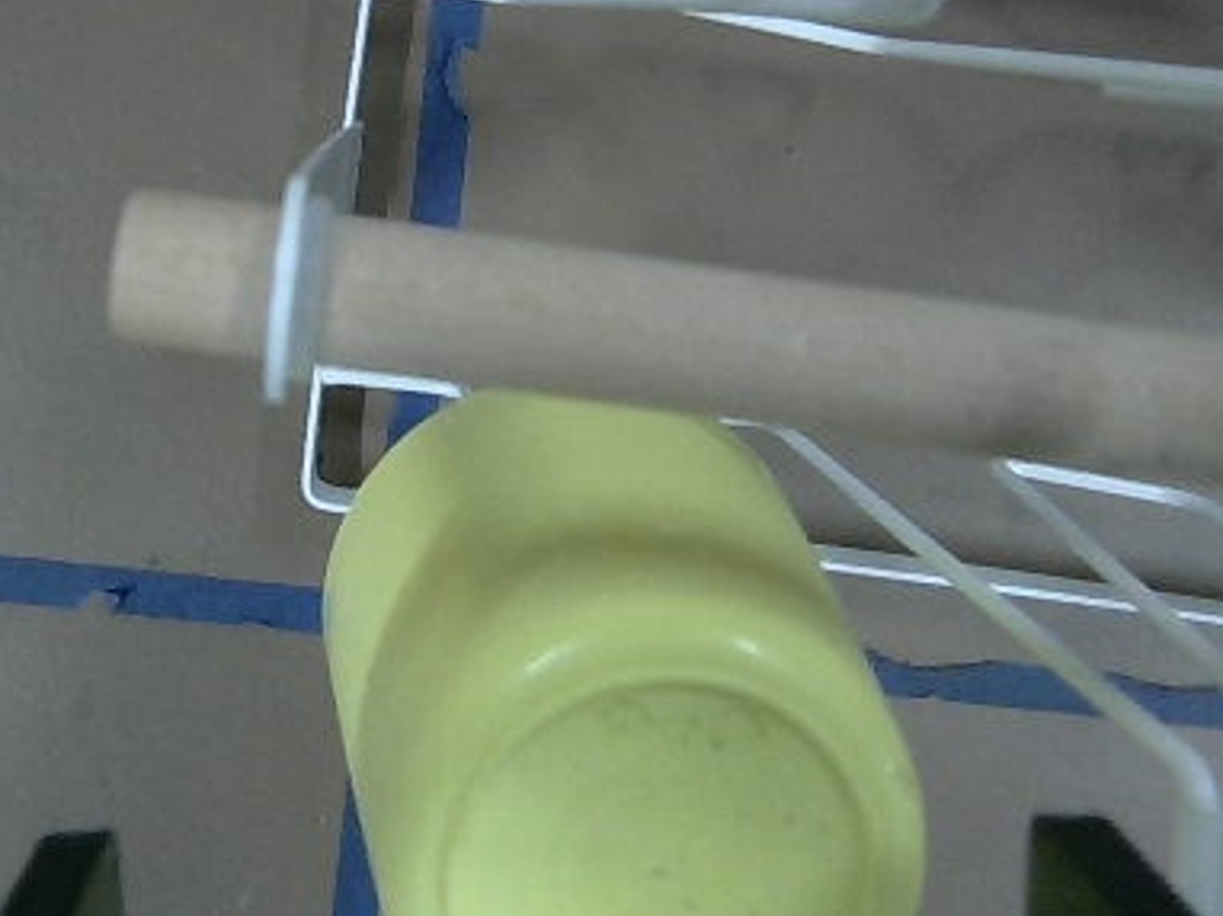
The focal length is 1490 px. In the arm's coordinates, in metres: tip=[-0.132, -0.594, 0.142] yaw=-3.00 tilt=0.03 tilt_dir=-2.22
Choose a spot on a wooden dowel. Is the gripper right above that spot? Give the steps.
Wooden dowel: pixel (424, 302)
Where the gripper would land: (564, 856)
Error right in the image ~ -0.013 m
Error up in the image ~ 0.063 m
Image right, in the arm's axes = (cos(yaw), sin(yaw)) = (cos(-3.00), sin(-3.00)) = (-0.990, -0.141)
Image up, in the arm's axes = (-sin(yaw), cos(yaw)) = (0.141, -0.990)
Move = error right * image right + error up * image up = -0.013 * (-0.990, -0.141) + 0.063 * (0.141, -0.990) = (0.022, -0.061) m
Target = tip + move = (-0.132, -0.594) + (0.022, -0.061) = (-0.110, -0.655) m
Length of the move = sqrt(0.022**2 + (-0.061)**2) = 0.065 m
Lined up (within 0.02 m)? 0.065 >= 0.02, so no
